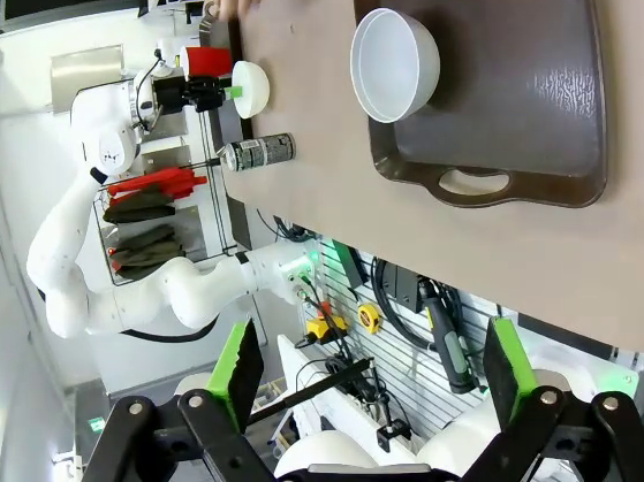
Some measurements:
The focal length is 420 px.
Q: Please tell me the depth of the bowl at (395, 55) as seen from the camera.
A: Looks like 0.425 m.
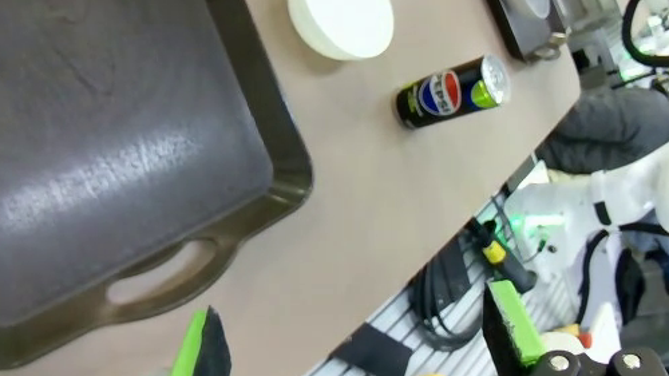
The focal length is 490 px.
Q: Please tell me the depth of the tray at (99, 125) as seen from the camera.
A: Looks like 0.300 m.
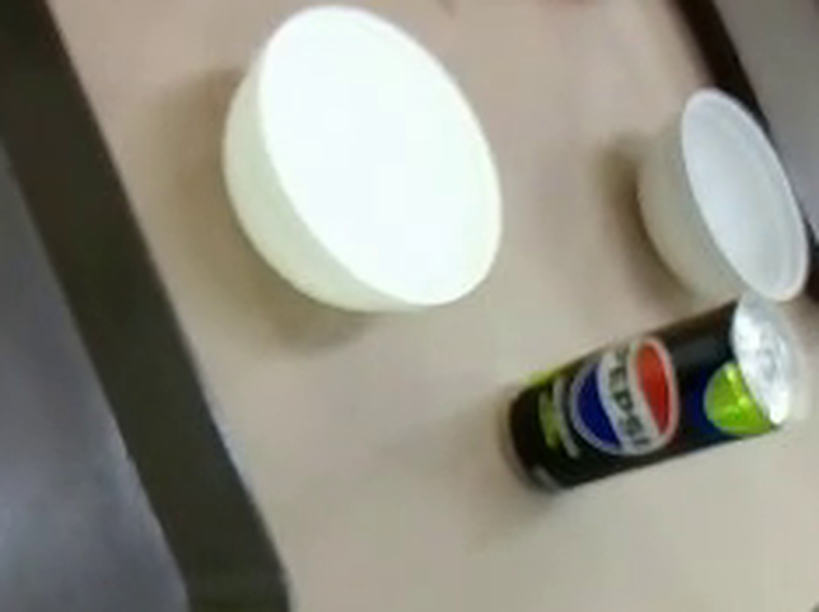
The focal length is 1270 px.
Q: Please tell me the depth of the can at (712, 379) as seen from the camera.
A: Looks like 0.430 m.
